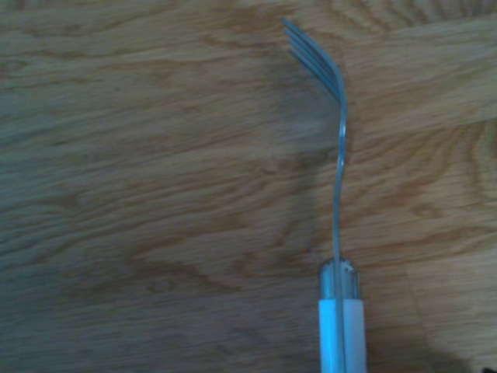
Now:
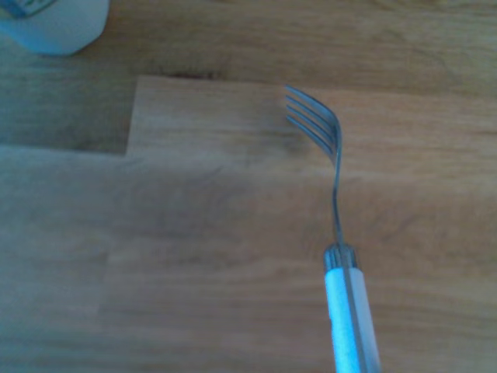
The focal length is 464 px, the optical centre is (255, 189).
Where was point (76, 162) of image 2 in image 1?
out of view
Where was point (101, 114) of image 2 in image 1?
out of view
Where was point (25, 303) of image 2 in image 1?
out of view
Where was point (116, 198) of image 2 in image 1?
out of view
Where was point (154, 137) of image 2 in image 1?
out of view
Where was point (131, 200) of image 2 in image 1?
out of view
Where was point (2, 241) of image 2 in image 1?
out of view
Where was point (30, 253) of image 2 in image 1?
out of view
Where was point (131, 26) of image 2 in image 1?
out of view
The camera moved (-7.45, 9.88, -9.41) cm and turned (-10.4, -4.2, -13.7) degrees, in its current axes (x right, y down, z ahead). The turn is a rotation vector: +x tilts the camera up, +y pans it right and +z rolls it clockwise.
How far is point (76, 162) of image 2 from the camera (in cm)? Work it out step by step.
Match in image 1: out of view, so can't triangulate
Depth ≈ 23.8 cm
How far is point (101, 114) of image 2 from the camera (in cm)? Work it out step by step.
Match in image 1: out of view, so can't triangulate
Depth ≈ 24.4 cm
